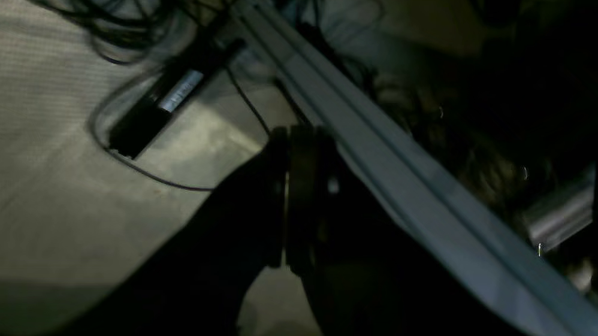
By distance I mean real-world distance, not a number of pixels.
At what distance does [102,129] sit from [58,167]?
5.0cm

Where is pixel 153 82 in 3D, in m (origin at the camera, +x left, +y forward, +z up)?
(0.119, 0.269, 0.071)

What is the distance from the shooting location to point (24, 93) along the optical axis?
0.238 m

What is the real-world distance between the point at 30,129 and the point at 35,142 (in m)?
0.012

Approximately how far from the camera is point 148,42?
25.2 centimetres

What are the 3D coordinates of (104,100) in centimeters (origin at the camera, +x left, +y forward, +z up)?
(15.6, 26.2, 5.4)

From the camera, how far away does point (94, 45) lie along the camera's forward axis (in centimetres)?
24.0

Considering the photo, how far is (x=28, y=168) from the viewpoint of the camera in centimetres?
26.6

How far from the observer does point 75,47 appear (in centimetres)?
23.6

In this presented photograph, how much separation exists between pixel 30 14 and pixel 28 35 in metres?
0.014

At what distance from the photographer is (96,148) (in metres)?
0.280

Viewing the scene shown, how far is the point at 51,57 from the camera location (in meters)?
0.233

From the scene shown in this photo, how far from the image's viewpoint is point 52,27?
22.5 cm

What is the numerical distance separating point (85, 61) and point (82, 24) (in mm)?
26

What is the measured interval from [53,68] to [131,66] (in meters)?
0.052

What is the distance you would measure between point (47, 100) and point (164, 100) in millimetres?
83

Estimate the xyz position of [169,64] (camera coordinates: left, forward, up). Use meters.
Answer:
(0.105, 0.266, 0.084)

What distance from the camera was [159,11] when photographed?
24.4cm
